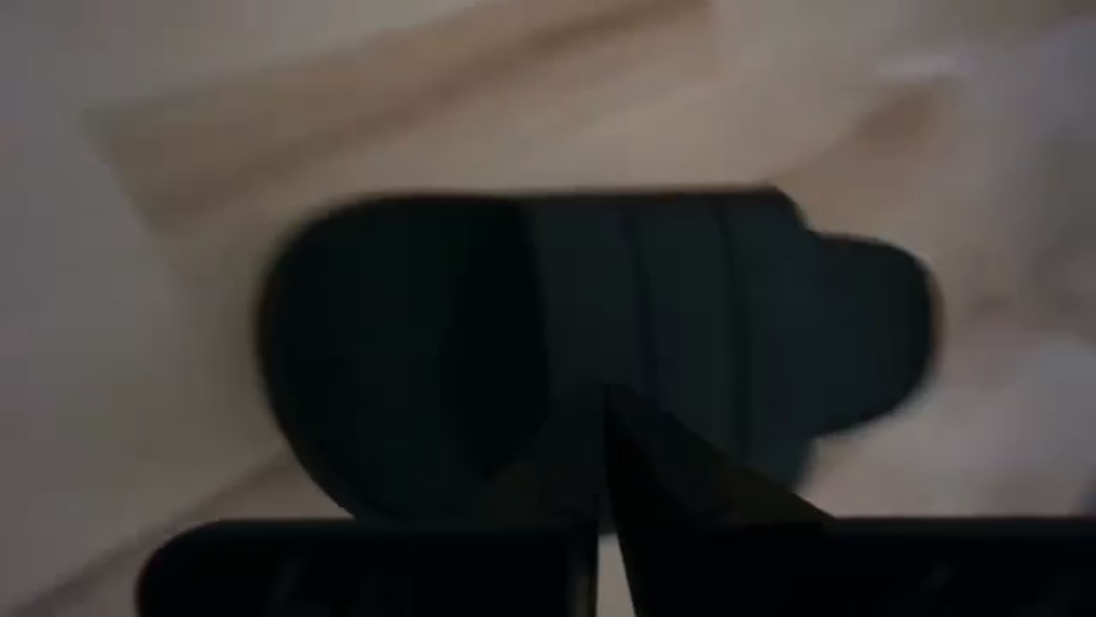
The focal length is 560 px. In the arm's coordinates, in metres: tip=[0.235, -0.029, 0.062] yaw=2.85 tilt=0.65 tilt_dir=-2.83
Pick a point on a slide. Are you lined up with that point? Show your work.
Slide: pixel (598, 343)
Going straight down, the gripper lands at: (518, 389)
Error right in the picture ~ 0.022 m
Error up in the picture ~ 0.011 m
Picture right, in the arm's axes = (cos(yaw), sin(yaw)) = (cos(2.85), sin(2.85)) = (-0.958, 0.287)
Picture up, in the arm's axes = (-sin(yaw), cos(yaw)) = (-0.287, -0.958)
Move = error right * picture right + error up * picture up = 0.022 * (-0.958, 0.287) + 0.011 * (-0.287, -0.958) = (-0.024, -0.004) m
Target = tip + move = (0.235, -0.029) + (-0.024, -0.004) = (0.211, -0.033) m
Length of the move = sqrt((-0.024)**2 + (-0.004)**2) = 0.024 m
Lined up (within 0.02 m)? 0.024 >= 0.02, so no
